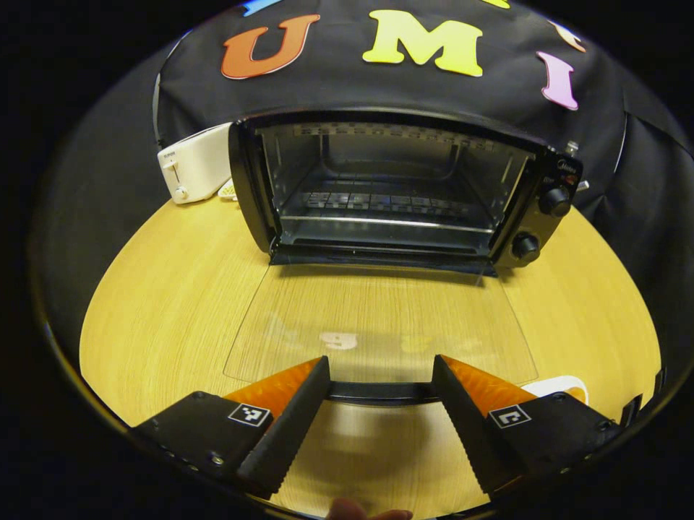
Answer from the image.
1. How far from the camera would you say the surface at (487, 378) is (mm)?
That's 93 mm.
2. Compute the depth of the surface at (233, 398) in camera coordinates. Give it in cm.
The surface at (233, 398) sits about 8.6 cm away.
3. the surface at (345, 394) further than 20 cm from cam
no
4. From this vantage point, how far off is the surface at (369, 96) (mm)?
That's 441 mm.
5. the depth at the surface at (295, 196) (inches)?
Depth: 10.2 in.
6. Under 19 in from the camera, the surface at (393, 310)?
yes
